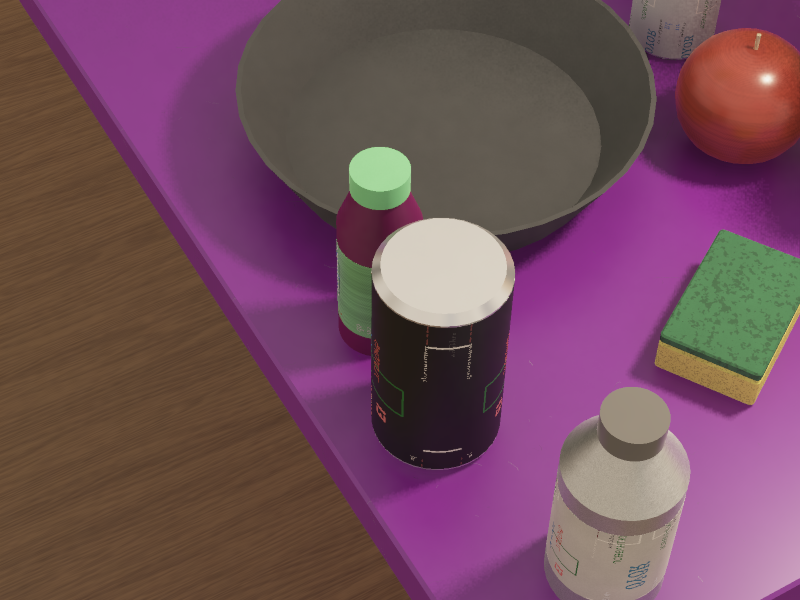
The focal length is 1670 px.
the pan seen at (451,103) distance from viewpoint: 100.4 cm
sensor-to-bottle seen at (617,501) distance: 71.9 cm
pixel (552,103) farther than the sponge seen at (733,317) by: 13.5 cm
